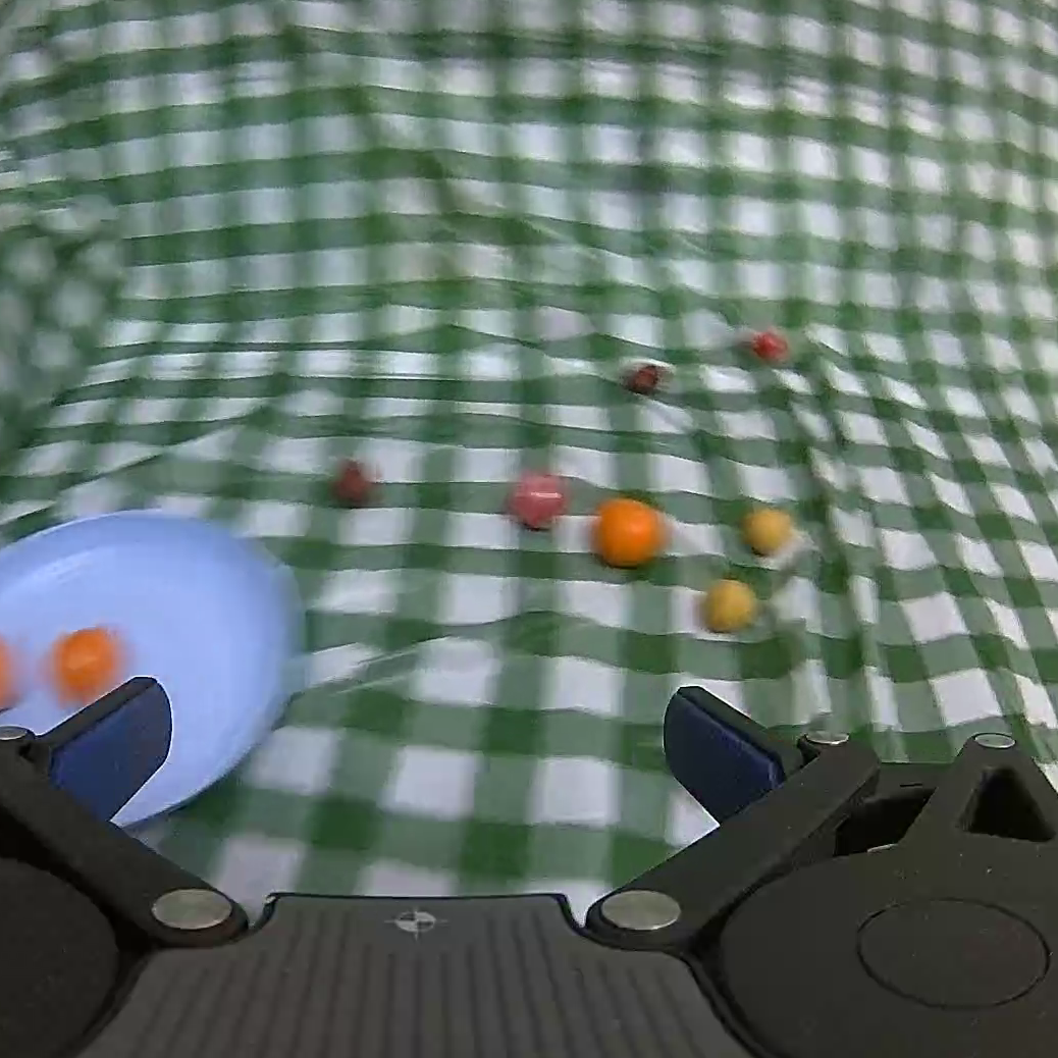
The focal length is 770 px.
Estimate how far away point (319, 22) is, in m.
0.55
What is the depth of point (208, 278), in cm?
63.0
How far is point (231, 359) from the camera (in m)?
0.58
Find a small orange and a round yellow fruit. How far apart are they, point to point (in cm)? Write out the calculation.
Small orange: at (631, 528), depth ≈ 39.9 cm
Round yellow fruit: at (728, 606), depth ≈ 36.2 cm
Offset in the image plane ≈ 5.8 cm
Depth offset = 39.9 - 36.2 = 3.7 cm
Distance = sqrt(offset in the image plane^2 + depth offset^2) = sqrt(5.8^2 + 3.7^2) = 6.9 cm
